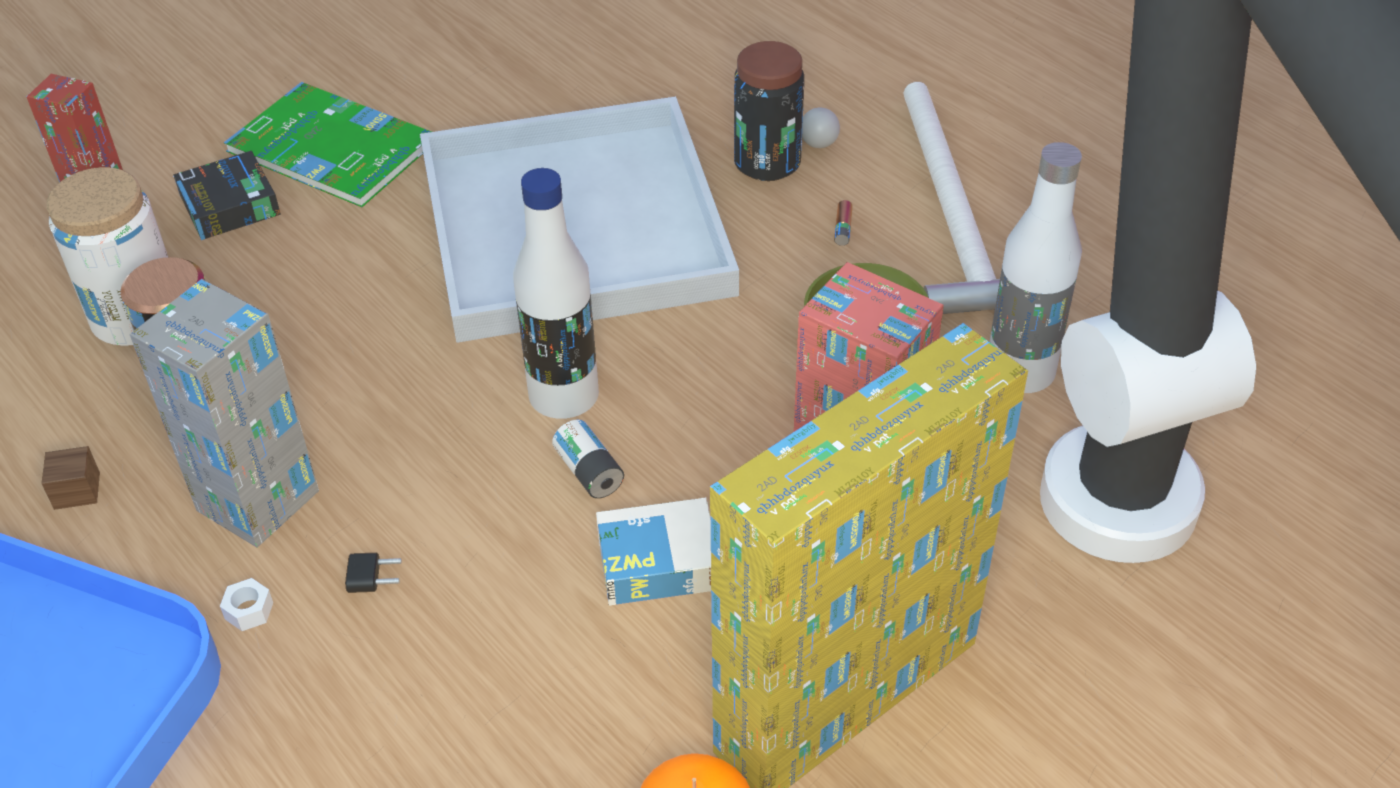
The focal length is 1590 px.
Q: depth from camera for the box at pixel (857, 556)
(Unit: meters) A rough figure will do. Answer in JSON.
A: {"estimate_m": 1.0}
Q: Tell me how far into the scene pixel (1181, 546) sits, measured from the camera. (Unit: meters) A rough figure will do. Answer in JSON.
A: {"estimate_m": 1.2}
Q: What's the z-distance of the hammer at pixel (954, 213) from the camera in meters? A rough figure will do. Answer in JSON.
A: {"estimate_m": 1.5}
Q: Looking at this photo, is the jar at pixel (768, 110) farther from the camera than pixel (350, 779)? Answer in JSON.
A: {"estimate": true}
